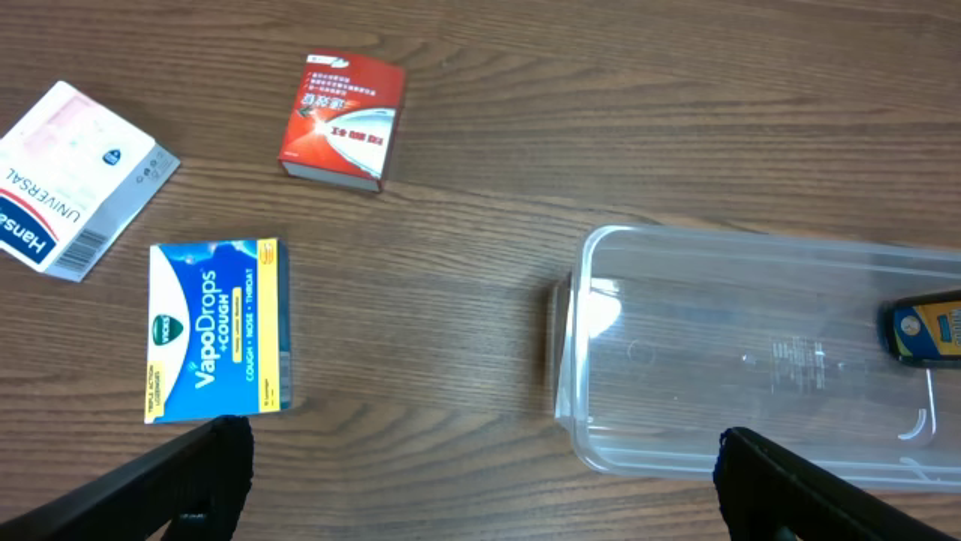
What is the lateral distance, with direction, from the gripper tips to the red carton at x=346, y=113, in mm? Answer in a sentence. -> Centering the tool tip on the red carton at x=346, y=113 calls for a sideways translation of 94 millimeters to the left.
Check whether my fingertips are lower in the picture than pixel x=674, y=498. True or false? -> False.
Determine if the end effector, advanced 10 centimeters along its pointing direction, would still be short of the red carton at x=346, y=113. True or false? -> true
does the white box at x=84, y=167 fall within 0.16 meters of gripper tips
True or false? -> false
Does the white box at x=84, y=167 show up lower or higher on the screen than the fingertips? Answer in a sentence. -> The white box at x=84, y=167 is higher in the picture.
